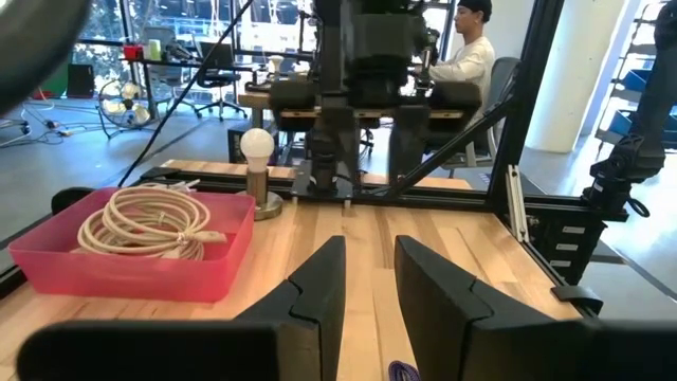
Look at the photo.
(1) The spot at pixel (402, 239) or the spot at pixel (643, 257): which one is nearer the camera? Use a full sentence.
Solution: The spot at pixel (402, 239) and the spot at pixel (643, 257) differ in depth, and the closer of them is the spot at pixel (402, 239).
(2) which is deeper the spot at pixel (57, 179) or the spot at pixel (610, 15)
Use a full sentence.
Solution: In terms of distance to the camera, between the spot at pixel (57, 179) and the spot at pixel (610, 15) the larger belongs to the spot at pixel (610, 15).
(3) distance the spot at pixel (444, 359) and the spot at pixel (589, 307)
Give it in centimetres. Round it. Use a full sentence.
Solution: The spot at pixel (444, 359) and the spot at pixel (589, 307) are 53 centimetres apart.
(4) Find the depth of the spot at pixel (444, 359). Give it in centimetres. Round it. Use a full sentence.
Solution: The camera sees the spot at pixel (444, 359) at a depth of 7 centimetres.
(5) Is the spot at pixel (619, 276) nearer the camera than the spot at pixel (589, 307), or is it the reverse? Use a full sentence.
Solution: Between the spot at pixel (619, 276) and the spot at pixel (589, 307), the one that comes first in depth is the spot at pixel (589, 307).
